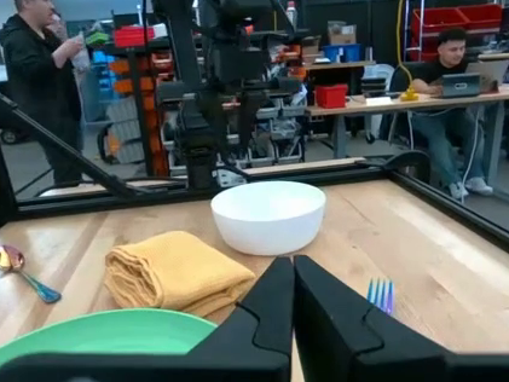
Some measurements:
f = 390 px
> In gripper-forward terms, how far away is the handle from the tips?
28.8 cm
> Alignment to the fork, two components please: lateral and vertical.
right by 12.0 cm, then down by 16.5 cm
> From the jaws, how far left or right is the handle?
left by 24.8 cm
